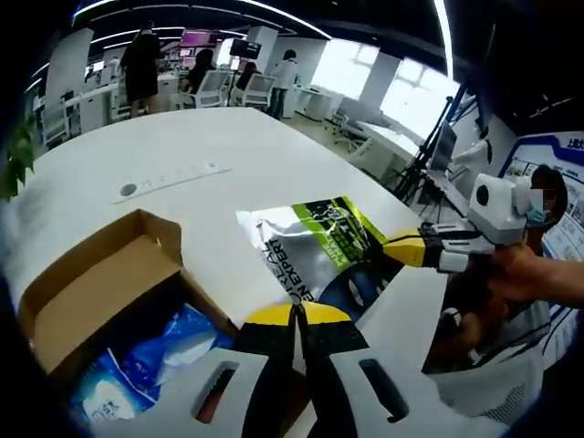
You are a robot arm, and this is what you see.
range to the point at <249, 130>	0.66 m
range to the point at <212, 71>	1.61 m
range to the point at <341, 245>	0.17 m
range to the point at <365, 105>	3.73 m
